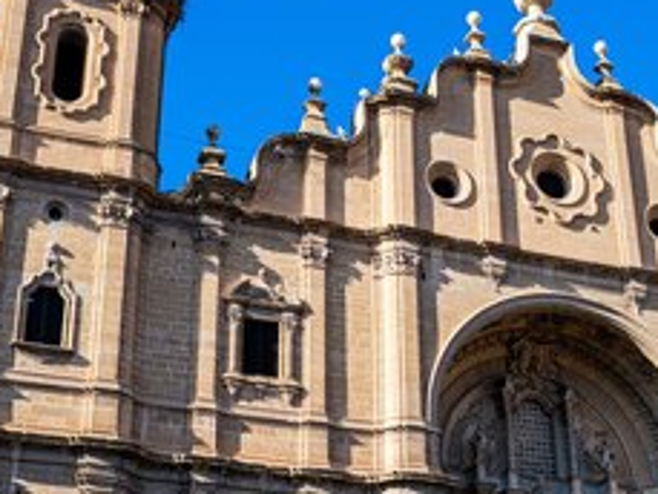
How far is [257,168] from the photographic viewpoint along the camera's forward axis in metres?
28.6

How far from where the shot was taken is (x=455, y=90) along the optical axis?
31645 mm

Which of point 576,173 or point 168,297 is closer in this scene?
point 168,297

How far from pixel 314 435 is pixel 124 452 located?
3.77 metres

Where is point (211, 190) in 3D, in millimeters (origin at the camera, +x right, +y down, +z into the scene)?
(-2308, -1107, 27779)

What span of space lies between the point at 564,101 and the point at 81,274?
12.9m

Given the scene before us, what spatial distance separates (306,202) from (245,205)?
1280 mm

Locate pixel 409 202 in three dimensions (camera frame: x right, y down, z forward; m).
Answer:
(1.71, -0.94, 29.11)

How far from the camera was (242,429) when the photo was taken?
2577cm

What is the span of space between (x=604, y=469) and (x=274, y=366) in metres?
8.17

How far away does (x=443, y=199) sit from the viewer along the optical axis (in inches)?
1180

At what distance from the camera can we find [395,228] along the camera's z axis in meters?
28.4

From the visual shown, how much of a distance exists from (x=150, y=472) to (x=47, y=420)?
1983 mm

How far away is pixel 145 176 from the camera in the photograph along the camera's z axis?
27.3m

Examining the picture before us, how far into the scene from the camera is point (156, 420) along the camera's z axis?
25263 mm

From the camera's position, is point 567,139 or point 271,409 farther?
point 567,139

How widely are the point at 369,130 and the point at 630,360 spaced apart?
7.73 m

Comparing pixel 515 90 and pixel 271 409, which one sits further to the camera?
pixel 515 90

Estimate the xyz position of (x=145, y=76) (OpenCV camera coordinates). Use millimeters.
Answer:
(-3678, -3454, 28525)

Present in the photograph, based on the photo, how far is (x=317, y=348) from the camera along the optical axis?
88.4ft

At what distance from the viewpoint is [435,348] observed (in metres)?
27.6
